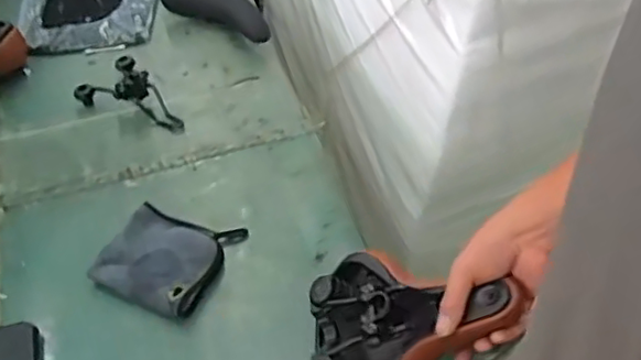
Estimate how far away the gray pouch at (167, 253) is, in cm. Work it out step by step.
Opposite edges: (88, 276), (248, 230)
Physical span: about 22.6 cm
Span in pixels = sqrt((248 - 88)^2 + (276 - 230)^2) = 166 px
Focal length: about 670 px
Distance = focal length * physical span / span in pixels = 670 * 22.6 / 166 = 91.2 cm
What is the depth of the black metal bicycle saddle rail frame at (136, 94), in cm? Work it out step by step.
Opposite edges: (74, 89), (184, 122)
Physical span: about 18.9 cm
Span in pixels = sqrt((184 - 74)^2 + (122 - 89)^2) = 115 px
Distance = focal length * physical span / span in pixels = 670 * 18.9 / 115 = 110.1 cm
